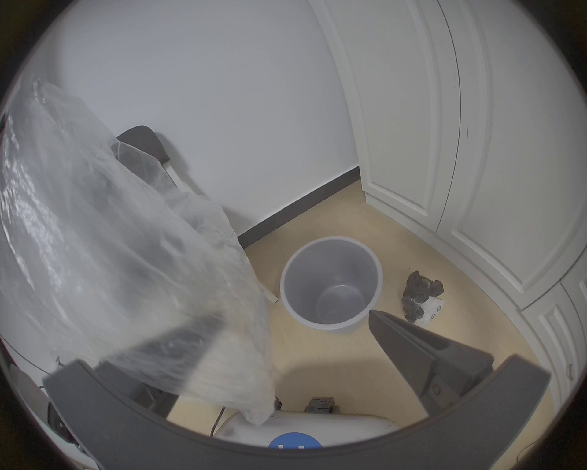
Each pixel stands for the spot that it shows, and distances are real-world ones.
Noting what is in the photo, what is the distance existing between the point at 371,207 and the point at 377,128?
1.343 ft

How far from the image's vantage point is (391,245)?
57.5 cm

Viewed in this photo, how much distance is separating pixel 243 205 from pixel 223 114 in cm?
41.8

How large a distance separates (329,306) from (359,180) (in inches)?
31.41

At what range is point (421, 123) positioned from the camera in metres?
0.277

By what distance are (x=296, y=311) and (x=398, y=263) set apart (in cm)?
42.6

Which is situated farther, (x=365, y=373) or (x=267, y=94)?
(x=267, y=94)

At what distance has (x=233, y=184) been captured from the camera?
26.74 inches

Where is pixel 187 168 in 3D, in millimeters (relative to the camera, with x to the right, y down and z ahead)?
(-443, -286, 555)

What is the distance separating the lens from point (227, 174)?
0.643 m

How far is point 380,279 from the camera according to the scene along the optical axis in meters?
0.283

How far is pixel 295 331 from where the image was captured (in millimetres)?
494

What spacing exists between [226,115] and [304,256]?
2.024ft

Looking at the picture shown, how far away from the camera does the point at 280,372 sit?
0.411 m

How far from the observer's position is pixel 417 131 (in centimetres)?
30.3

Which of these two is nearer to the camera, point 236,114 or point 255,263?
point 236,114

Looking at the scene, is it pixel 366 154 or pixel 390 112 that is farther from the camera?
pixel 366 154

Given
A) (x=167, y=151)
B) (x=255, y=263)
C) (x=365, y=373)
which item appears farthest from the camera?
(x=255, y=263)

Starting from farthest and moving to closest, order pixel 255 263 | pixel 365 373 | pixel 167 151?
pixel 255 263 > pixel 167 151 > pixel 365 373

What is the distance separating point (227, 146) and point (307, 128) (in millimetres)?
375

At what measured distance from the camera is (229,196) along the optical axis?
27.72 inches

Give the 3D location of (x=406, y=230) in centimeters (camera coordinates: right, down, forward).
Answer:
(48.6, -2.4, 58.4)

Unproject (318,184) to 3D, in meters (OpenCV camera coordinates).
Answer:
(0.141, -0.290, 0.855)
